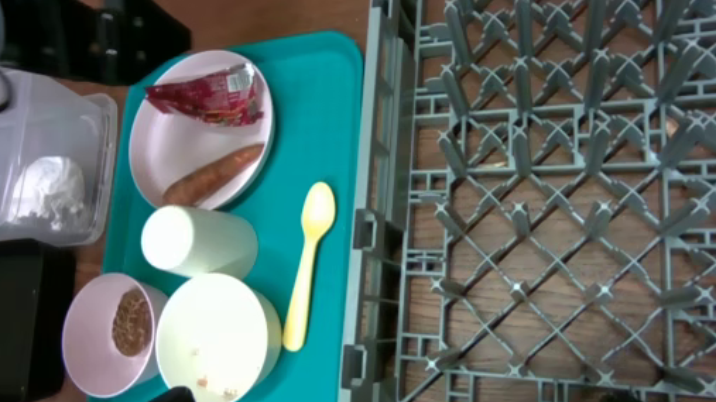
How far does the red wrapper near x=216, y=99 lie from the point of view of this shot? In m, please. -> 0.468 m.
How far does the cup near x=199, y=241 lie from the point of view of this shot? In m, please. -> 0.391 m.
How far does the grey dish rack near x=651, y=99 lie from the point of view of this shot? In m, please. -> 0.358 m.
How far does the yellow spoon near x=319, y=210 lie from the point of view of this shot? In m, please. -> 0.436 m.
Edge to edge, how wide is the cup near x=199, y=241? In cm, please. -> 5.8 cm wide.
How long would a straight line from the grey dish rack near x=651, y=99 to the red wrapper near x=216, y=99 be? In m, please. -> They're about 0.402 m apart.
